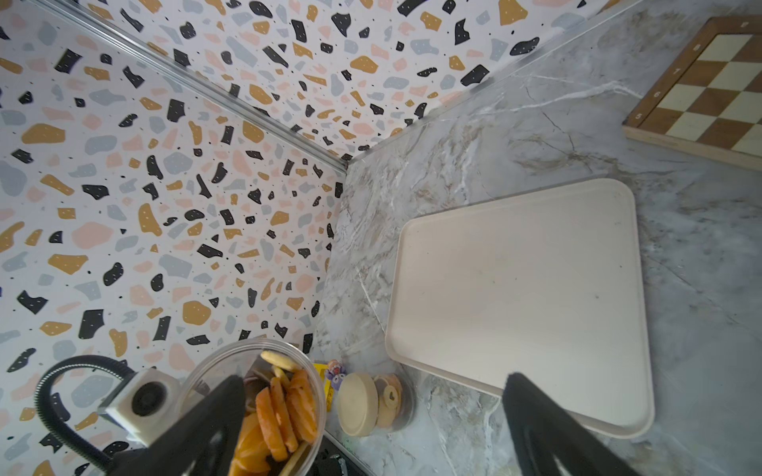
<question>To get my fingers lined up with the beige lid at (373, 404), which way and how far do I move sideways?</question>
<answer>Left by 0.005 metres.</answer>
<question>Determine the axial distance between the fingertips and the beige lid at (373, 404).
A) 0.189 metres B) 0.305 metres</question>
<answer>A</answer>
